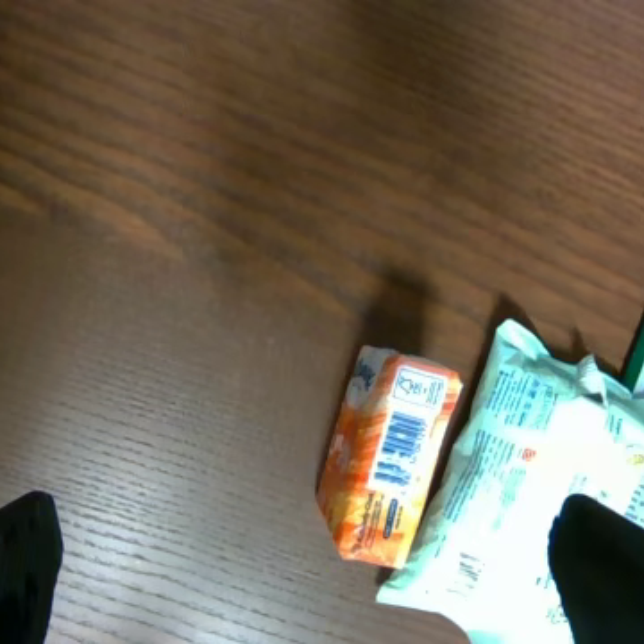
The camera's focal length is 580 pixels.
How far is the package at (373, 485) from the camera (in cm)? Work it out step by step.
Physical span ≈ 7.4 cm
Edges: (351, 558), (413, 358)
Apparent span = √((413 - 351)² + (558 - 358)²) = 209 px
Depth = focal length × physical span / apparent span = 580 × 7.4 / 209 = 20.5 cm
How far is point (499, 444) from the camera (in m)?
0.236
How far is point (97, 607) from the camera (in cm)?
24.7
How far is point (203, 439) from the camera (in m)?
0.249
